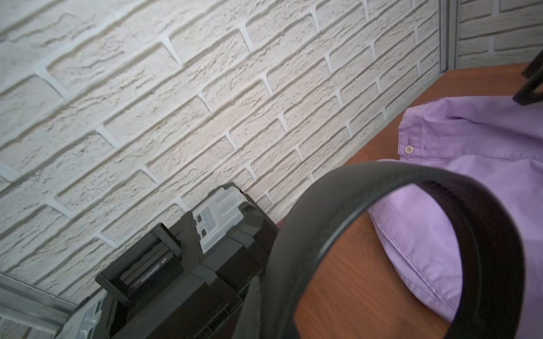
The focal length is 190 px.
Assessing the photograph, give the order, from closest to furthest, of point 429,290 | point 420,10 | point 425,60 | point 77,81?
point 429,290 → point 77,81 → point 420,10 → point 425,60

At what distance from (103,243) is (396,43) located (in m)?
0.88

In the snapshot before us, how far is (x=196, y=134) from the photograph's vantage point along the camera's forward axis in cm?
40.7

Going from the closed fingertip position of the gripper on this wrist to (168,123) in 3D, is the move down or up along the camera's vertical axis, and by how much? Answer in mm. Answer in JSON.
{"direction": "up", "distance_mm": 145}

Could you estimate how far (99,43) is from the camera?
0.30 metres

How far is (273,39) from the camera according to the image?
0.41 m

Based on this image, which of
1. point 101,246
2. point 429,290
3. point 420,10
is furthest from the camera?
point 420,10

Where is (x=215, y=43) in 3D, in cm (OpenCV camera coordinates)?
(-10.0, -23.7, 36.8)

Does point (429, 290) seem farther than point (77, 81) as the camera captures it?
No

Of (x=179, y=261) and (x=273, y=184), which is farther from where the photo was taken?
(x=273, y=184)

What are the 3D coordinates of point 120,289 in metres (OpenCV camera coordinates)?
(-0.247, 0.180, 0.319)

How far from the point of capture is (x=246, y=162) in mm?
476

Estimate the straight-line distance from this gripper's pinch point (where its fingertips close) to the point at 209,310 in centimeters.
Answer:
25.0

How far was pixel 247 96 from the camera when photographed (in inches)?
16.76

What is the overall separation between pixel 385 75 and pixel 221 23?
1.603ft

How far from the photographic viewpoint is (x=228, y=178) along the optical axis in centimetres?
46.8

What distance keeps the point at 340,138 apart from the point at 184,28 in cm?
46.3

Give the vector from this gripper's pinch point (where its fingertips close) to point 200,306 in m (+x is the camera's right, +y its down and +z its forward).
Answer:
(-0.097, 0.127, 0.181)

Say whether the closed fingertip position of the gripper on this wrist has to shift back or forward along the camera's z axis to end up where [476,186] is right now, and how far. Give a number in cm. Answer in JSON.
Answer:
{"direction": "back", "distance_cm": 2.5}

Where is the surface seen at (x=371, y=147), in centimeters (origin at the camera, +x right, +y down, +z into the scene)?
(30.7, -7.4, 56.1)

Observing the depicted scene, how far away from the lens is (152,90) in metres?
0.35

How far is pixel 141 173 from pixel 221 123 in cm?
18.7

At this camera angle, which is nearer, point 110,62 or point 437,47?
point 110,62

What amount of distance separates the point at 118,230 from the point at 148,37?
356mm

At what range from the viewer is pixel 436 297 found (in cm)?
24.3

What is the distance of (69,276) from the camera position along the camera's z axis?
0.39 metres

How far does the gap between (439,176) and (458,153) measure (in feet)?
1.28
